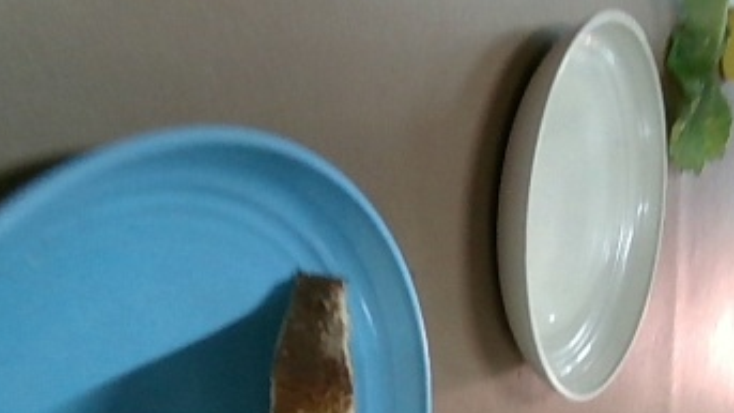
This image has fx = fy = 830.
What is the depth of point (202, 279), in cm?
22.3
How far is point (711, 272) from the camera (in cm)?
77.0
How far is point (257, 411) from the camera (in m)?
0.245
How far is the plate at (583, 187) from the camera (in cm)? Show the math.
Actual size ≈ 19.1 cm
Opposite edges: (563, 393), (599, 14)
Apparent size = √((599 − 563)² + (393 − 14)²) = 381 px
Depth = focal length × actual size ÷ apparent size = 830 × 19.1 ÷ 381 = 41.6 cm
